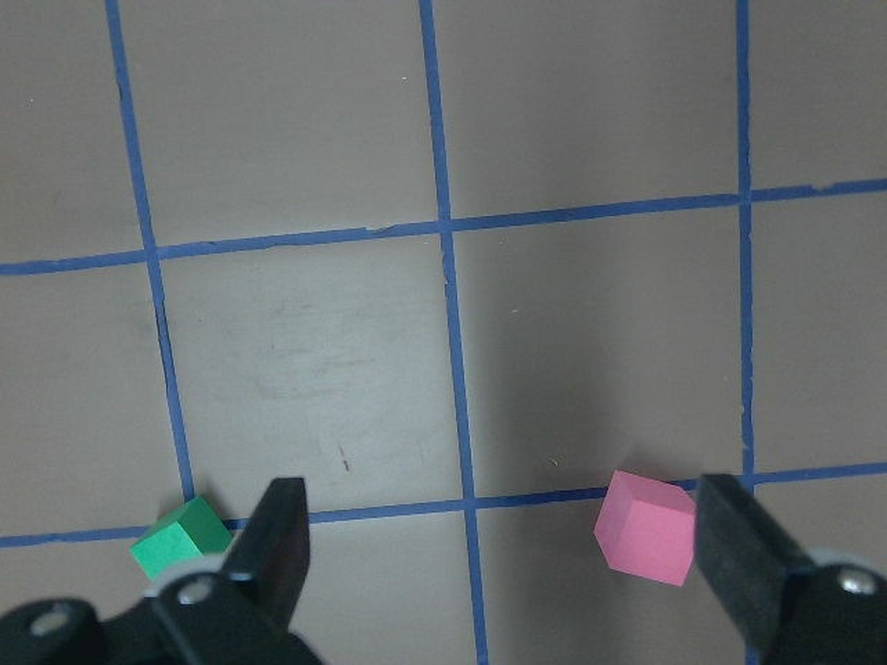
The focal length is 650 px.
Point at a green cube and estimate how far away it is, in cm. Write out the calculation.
Pixel: (179, 539)
Opposite edges: (163, 515), (191, 559)
Apparent size = √((191 − 163)² + (559 − 515)²) = 52 px
Actual size ≈ 4.2 cm
Distance = focal length × actual size ÷ apparent size = 650 × 4.2 ÷ 52 = 52.5 cm
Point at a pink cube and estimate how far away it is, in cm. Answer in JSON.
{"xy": [647, 527], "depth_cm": 49.2}
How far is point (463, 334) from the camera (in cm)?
53.2
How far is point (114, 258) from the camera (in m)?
0.520
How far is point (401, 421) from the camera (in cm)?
54.5
